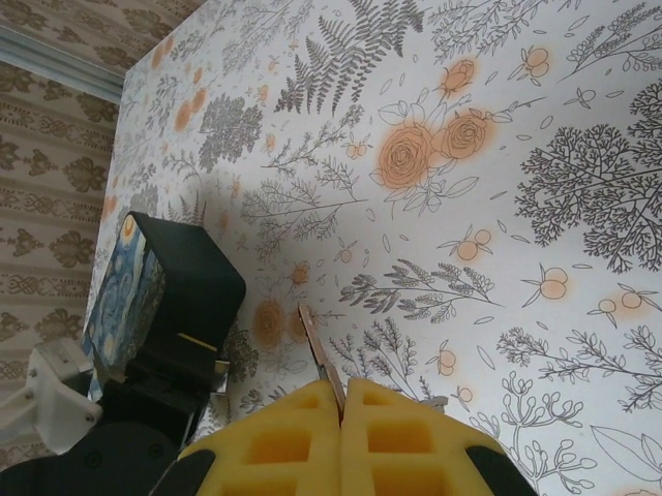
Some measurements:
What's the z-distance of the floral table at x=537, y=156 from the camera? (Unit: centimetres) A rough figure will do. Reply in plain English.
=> Around 20 centimetres.
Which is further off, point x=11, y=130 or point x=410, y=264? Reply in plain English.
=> Farther: point x=11, y=130
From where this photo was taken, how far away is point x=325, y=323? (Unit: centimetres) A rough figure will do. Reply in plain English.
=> It's roughly 29 centimetres from the lens.
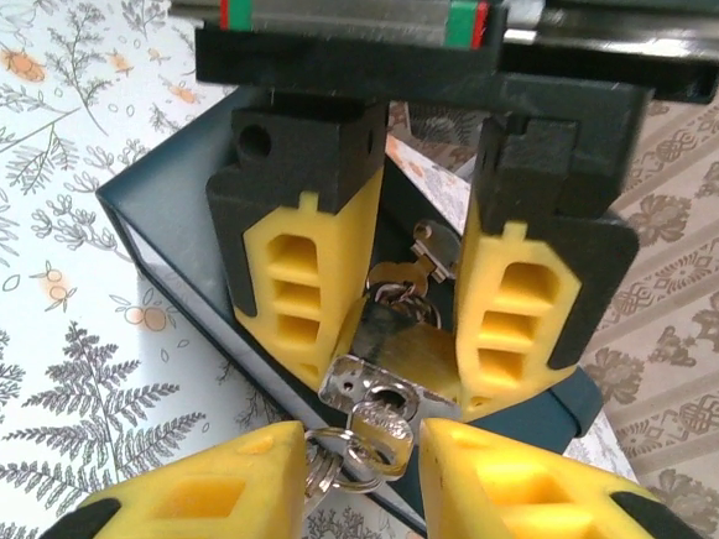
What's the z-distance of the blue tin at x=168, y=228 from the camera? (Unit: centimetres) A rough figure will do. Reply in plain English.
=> Around 13 centimetres.
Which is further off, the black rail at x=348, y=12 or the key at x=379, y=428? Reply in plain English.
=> Farther: the key
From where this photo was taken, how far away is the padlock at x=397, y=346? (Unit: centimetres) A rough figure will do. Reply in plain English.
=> It's roughly 11 centimetres from the lens.
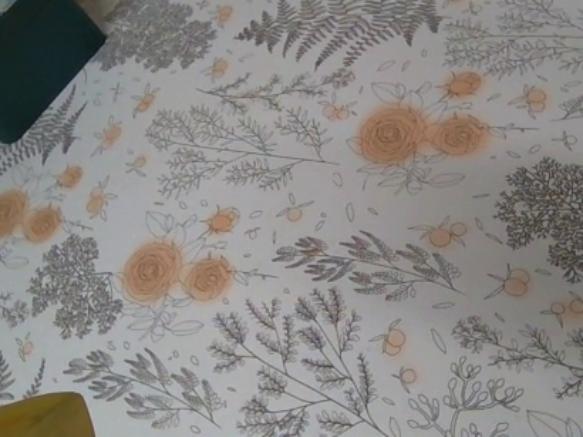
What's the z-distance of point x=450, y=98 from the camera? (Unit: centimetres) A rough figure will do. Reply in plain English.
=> Around 34 centimetres.
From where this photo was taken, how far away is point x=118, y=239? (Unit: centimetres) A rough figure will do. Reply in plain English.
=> It's roughly 38 centimetres from the lens.
